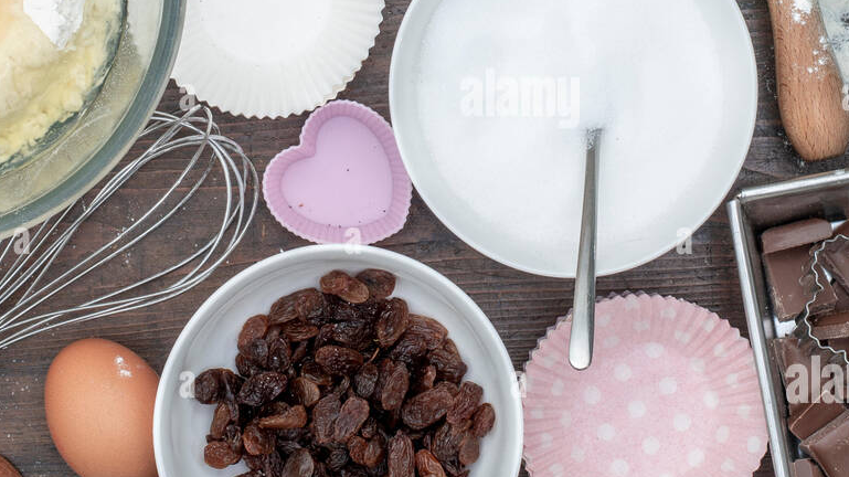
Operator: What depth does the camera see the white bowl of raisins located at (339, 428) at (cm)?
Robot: It's about 63.2 centimeters away.
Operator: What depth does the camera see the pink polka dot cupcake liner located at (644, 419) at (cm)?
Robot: It's about 67.1 centimeters away.
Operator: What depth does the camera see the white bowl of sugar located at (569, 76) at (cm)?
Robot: It's about 65.2 centimeters away.
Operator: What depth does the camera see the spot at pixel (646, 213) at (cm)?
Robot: It's about 65.5 centimeters away.
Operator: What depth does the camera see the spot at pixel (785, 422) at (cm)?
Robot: It's about 66.0 centimeters away.
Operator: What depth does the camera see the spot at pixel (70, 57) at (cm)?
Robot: It's about 58.8 centimeters away.
